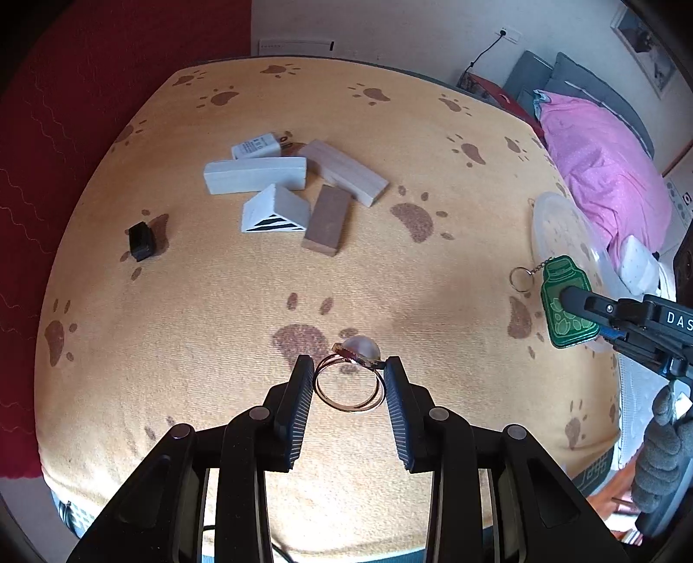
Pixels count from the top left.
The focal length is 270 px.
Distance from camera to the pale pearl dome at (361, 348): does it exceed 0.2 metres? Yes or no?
No.
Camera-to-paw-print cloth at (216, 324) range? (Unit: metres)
0.180 metres.
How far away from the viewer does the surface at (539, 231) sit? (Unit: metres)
0.236 metres.
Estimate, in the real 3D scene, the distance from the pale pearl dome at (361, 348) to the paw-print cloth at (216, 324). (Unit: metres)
0.120 metres.
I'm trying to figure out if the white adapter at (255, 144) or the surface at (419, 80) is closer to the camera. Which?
The white adapter at (255, 144).
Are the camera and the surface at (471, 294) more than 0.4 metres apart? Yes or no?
No.
